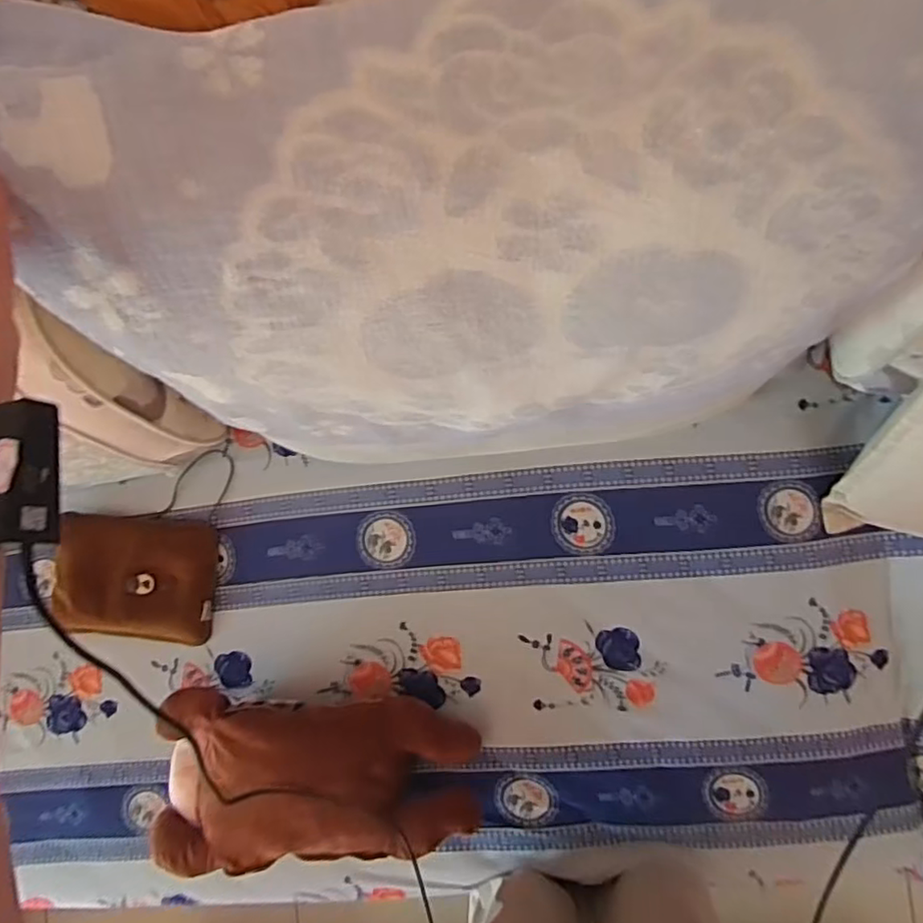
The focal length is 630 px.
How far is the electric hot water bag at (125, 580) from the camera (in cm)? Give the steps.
Edges: (53, 580), (217, 580)
Physical size ≈ 24.5 cm
Apparent size = 217 - 53 = 164 px
Distance from the camera = focal length * physical size / apparent size = 630 * 24.5 / 164 = 94.1 cm
